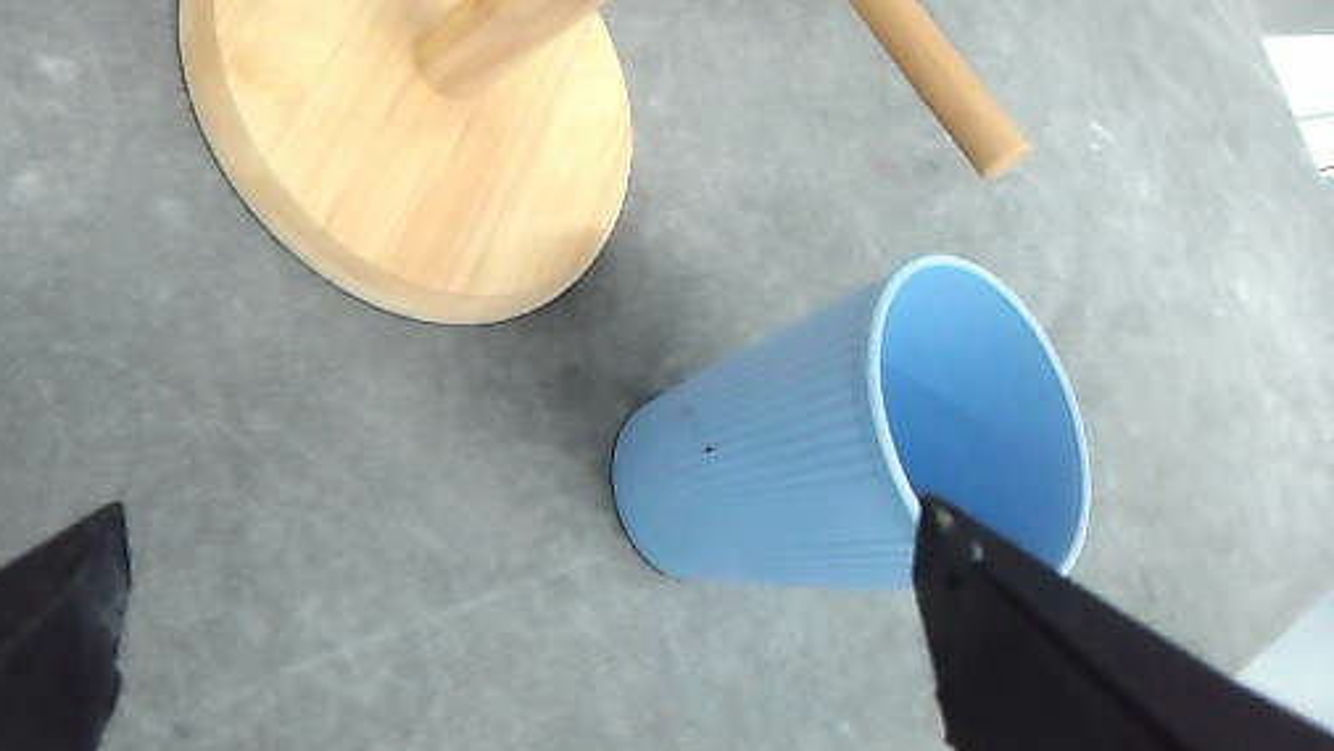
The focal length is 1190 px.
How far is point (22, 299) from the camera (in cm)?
27.8
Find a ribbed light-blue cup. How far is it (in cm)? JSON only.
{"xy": [786, 465], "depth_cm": 28.9}
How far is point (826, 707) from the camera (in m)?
0.380
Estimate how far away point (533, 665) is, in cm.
32.4
